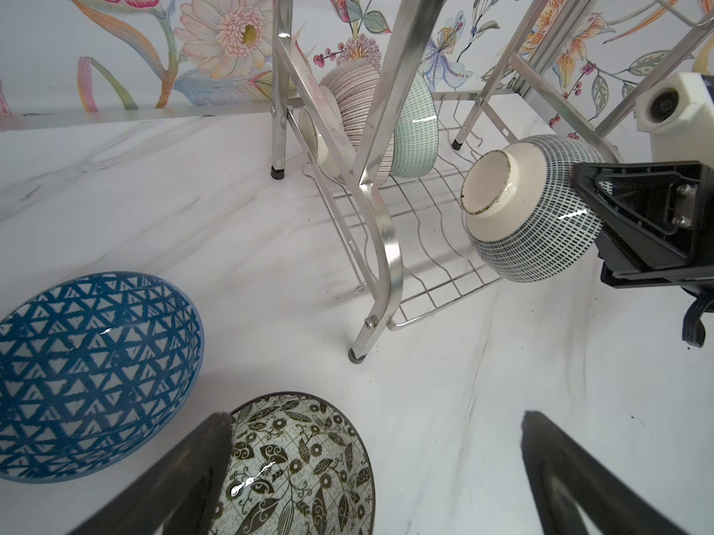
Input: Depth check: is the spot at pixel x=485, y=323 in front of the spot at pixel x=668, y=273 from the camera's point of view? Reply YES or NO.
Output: NO
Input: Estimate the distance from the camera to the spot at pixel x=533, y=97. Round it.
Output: 0.70 meters
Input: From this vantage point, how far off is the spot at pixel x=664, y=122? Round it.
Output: 0.20 meters
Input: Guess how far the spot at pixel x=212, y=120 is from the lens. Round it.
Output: 0.40 meters
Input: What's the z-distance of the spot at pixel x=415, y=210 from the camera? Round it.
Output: 0.40 meters
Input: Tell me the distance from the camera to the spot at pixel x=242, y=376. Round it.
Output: 0.26 meters
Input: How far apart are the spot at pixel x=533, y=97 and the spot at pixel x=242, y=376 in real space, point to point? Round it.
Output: 0.84 meters
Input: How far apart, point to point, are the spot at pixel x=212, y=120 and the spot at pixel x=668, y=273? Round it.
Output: 0.48 meters
